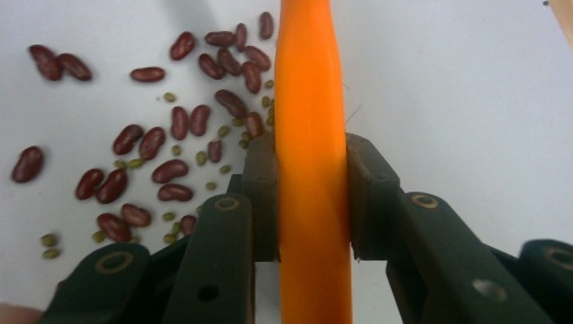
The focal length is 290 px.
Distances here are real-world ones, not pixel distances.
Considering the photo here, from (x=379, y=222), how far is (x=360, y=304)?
0.10 m

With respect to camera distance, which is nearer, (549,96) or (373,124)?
(373,124)

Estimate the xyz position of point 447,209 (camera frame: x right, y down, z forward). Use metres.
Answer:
(0.038, 0.011, 0.069)

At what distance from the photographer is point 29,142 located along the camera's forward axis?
0.12m

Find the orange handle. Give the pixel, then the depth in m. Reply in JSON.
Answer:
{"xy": [311, 135], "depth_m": 0.077}

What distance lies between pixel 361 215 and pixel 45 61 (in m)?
0.14

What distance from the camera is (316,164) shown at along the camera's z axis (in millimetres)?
78

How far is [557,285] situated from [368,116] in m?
0.13

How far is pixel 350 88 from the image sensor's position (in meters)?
0.17

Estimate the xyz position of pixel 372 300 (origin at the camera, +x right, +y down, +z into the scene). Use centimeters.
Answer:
(4.6, 7.4, 15.7)

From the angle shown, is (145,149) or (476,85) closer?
(145,149)

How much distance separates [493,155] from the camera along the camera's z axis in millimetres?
194

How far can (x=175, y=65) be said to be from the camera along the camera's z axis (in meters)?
0.14

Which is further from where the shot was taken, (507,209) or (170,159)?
(507,209)

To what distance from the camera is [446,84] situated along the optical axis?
190 mm

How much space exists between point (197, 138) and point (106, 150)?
0.04 meters

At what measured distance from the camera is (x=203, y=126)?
0.14m

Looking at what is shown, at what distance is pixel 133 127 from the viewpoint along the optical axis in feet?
0.44
